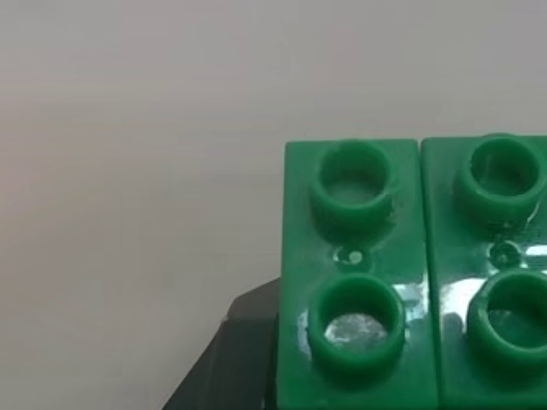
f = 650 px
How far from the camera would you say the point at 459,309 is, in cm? 6.9 centimetres, roughly.
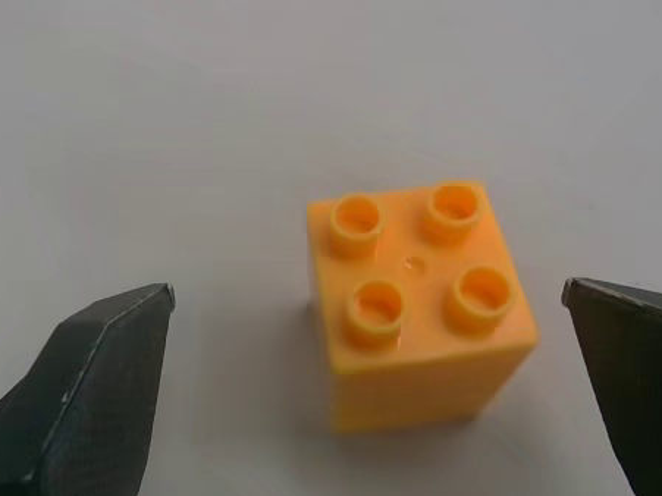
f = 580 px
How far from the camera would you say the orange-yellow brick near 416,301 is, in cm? 8.8 centimetres, roughly.
